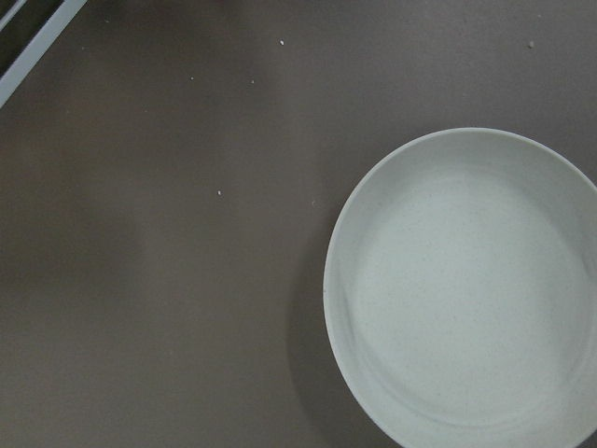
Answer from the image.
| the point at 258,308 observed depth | 26 centimeters |
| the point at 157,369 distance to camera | 25 centimeters |
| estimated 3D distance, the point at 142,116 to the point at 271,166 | 9 centimeters |
